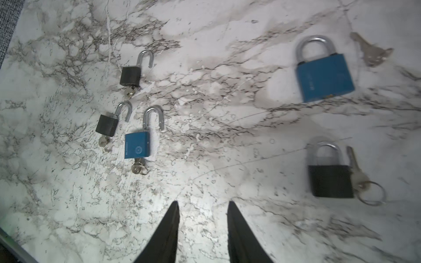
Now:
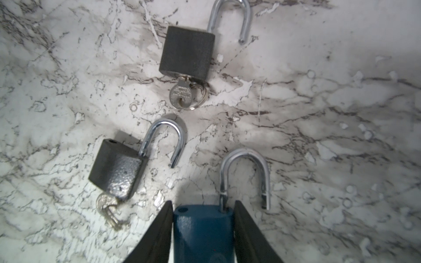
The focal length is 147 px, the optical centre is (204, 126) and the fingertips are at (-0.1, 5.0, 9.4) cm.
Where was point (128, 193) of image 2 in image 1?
[109, 133]
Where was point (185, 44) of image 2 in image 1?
[128, 72]
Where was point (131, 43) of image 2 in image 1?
[112, 77]
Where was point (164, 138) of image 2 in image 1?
[124, 111]
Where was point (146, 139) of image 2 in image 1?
[117, 112]
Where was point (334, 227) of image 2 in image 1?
[186, 132]
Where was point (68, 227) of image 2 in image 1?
[88, 158]
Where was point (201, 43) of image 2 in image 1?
[133, 70]
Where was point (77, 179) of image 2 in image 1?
[92, 136]
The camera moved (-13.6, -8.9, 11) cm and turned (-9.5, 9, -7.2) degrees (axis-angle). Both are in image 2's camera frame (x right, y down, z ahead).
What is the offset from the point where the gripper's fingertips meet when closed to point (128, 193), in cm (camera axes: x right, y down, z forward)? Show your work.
Same point in image 1: (109, 133)
Lens distortion: small
Without the rotation = (109, 133) rotated by (9.5, -9, 7.2) degrees = (72, 93)
Disparity in y = 93 - 193 = -100 px
Pixels from centre = 93 - 126 = -33 px
Depth = (focal length × move down - pixels from centre × move ahead) / disparity = (147 × (-8.9) - (-33) × 11) / (-100) = (-1308.3 - (-363)) / (-100) = -945.3 / (-100) = 9.5 cm
Right of the camera ≈ -4.9 cm
Down from the camera ≈ 4.1 cm
From the fingertips = (right, down, depth) - fingertips = (-4.9, 4.1, 9.5) - (-0.1, 5.0, 9.4) = (-4.8, -0.9, 0.1) cm
Between the fingers? maybe
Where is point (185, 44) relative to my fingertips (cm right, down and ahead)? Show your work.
Same point in image 1: (128, 72)
Lens distortion: small
Without the rotation = (128, 72) rotated by (9.5, -9, 7.2) degrees = (98, 22)
Disparity in x = 98 - 185 = -87 px
Pixels from centre = 98 - 204 = -106 px
Depth = (focal length × move right - pixels from centre × move ahead) / disparity = (147 × (-13.6) - (-106) × 11) / (-87) = (-1999.2 - (-1166)) / (-87) = -833.2 / (-87) = 9.6 cm
Right of the camera ≈ -1.2 cm
Down from the camera ≈ -5.0 cm
From the fingertips = (right, down, depth) - fingertips = (-1.2, -5.0, 9.6) - (-0.1, 5.0, 9.4) = (-1.1, -10.0, 0.2) cm
Between the fingers? no
